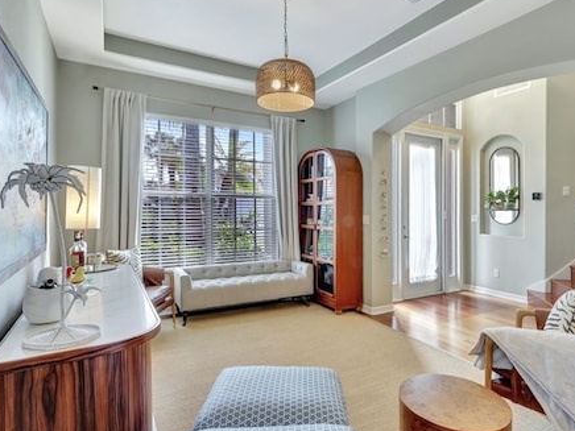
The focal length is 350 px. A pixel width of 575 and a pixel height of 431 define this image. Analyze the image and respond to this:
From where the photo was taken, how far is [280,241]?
510cm

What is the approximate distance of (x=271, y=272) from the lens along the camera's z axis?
16.4 feet

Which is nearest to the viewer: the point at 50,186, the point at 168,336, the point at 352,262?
the point at 50,186

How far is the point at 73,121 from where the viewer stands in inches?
162

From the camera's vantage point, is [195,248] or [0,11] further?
[195,248]

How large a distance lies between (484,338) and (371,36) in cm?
304

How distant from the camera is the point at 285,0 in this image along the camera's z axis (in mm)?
2982

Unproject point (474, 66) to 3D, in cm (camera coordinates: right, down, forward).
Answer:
(164, -130, 297)

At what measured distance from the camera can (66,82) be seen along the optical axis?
4084 millimetres

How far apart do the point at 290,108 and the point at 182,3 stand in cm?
126

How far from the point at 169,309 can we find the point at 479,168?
5.04 m

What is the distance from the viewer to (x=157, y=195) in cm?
456

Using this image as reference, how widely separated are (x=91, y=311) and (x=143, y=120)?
10.0 ft

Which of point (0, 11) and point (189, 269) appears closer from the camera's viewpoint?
point (0, 11)

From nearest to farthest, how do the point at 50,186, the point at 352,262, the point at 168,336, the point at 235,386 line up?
the point at 50,186, the point at 235,386, the point at 168,336, the point at 352,262

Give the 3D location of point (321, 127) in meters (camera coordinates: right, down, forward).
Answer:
(0.54, -1.36, 5.46)

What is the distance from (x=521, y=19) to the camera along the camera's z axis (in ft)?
8.56

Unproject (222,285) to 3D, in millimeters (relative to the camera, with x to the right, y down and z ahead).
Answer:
(-760, 838, 4304)

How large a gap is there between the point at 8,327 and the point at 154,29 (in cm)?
297

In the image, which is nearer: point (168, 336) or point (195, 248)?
point (168, 336)

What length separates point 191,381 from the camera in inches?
109

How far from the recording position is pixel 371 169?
4.43 metres

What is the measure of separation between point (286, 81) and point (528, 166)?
4026 mm
